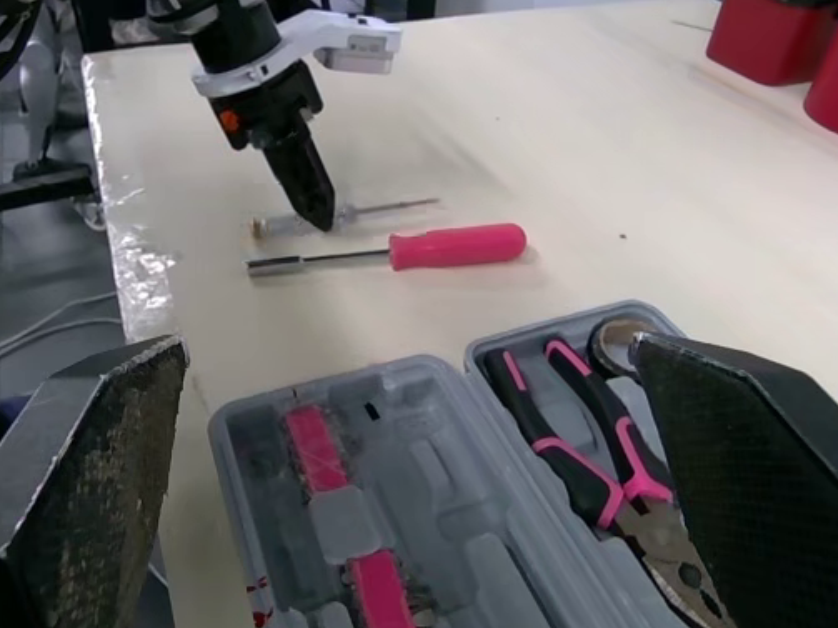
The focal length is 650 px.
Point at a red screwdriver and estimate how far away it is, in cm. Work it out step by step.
Pixel: (488, 242)
Endpoints: (247, 268), (525, 240)
Size in the image = √((525 - 247)² + (268 - 240)²) = 279 px
Physical size ≈ 16.7 cm
Distance = focal length · physical size / size in the image = 650 · 16.7 / 279 = 38.9 cm
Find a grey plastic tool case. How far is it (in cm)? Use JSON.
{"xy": [555, 625], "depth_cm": 23.4}
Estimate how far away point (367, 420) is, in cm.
30.5
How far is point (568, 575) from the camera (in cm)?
24.3
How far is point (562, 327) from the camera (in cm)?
33.2
